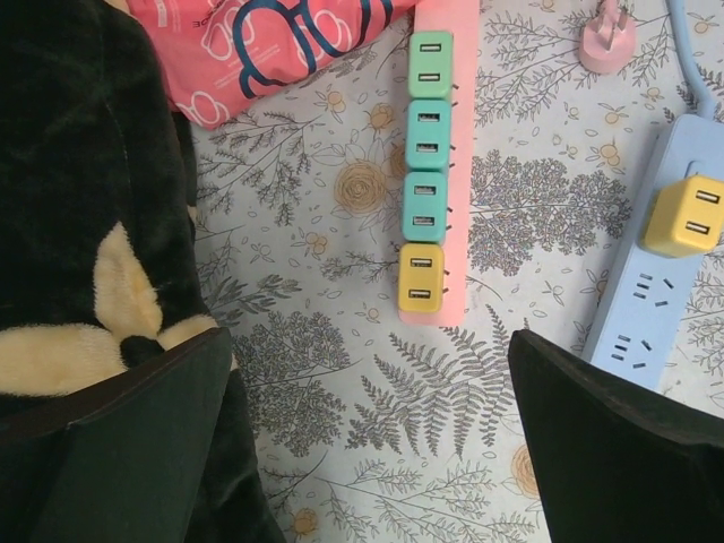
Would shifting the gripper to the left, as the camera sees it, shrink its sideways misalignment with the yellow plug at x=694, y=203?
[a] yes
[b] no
[b] no
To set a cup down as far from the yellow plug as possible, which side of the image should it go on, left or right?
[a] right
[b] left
[b] left
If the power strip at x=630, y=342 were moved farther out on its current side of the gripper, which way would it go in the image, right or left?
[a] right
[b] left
[a] right
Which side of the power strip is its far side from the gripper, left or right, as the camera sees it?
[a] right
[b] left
[a] right
